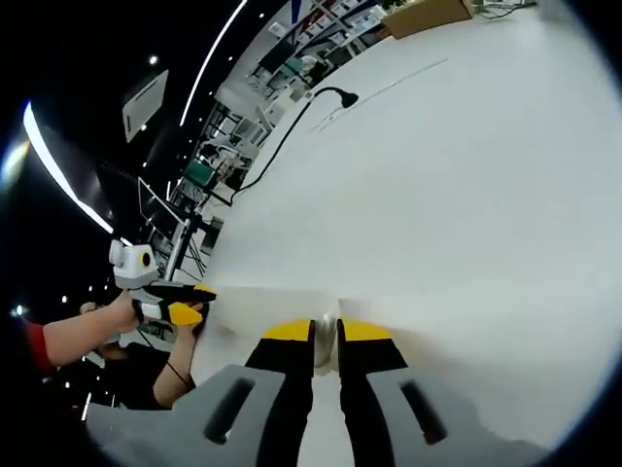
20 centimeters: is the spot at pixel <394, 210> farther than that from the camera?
no

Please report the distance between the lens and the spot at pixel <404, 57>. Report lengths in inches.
12.4

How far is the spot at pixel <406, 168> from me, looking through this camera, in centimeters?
17.5

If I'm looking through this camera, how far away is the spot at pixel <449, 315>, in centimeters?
9.4

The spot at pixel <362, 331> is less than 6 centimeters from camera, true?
no

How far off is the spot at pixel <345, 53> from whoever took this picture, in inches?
156.1

